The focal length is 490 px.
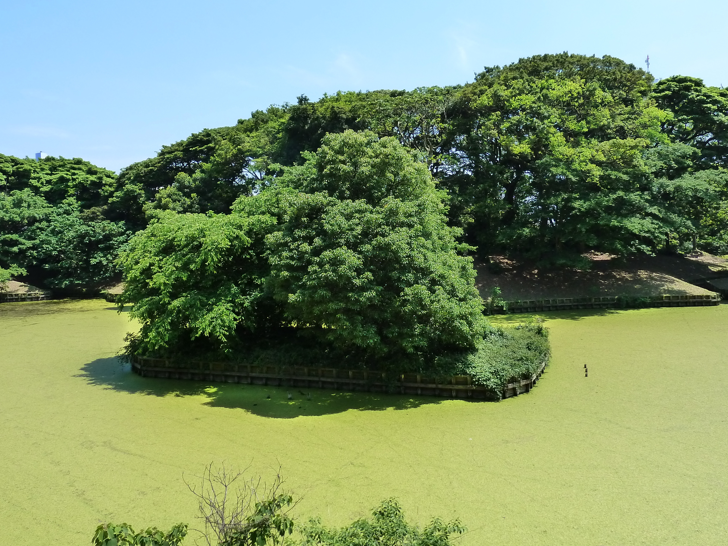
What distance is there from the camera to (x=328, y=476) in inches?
320

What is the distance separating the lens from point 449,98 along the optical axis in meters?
26.2

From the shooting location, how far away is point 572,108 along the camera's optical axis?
2513 cm

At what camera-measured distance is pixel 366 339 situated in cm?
1139

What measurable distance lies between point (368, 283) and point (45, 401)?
837 cm

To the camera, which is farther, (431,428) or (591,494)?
(431,428)

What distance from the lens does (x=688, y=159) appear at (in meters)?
25.5

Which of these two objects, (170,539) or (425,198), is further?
(425,198)

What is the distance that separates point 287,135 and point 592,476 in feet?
85.3

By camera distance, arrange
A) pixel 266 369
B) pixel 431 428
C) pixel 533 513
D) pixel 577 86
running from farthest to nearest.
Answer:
pixel 577 86 > pixel 266 369 > pixel 431 428 > pixel 533 513

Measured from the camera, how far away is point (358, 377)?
12.5 m

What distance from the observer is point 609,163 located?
76.8 feet

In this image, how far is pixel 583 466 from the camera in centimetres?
811

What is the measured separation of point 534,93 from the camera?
24979mm

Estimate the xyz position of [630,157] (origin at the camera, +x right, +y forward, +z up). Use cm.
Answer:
(1280, 2292, 553)

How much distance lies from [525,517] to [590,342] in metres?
11.1

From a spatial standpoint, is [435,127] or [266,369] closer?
[266,369]

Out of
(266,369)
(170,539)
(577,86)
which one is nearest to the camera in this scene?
(170,539)

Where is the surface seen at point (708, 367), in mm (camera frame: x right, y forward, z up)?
(9265, 12981, -2537)

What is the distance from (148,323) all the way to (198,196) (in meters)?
18.7

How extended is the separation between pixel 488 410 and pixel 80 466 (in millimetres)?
7972

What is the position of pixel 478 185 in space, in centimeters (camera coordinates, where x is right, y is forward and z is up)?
(623, 2612, 476)

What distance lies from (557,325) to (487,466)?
505 inches
